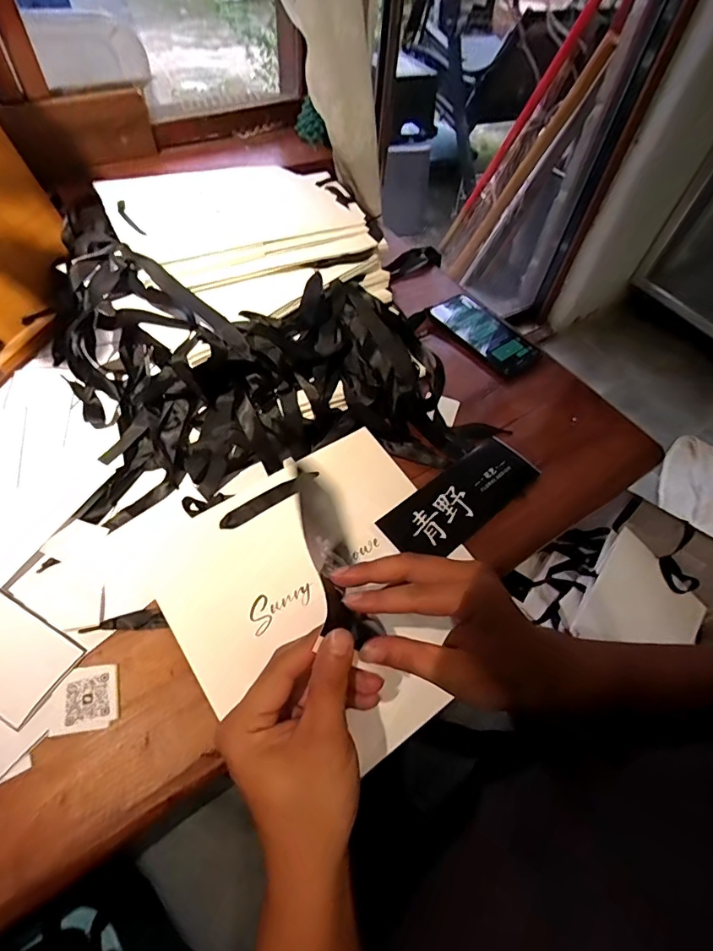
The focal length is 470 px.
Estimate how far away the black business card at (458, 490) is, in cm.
52.4
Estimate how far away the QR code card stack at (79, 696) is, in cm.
39.4
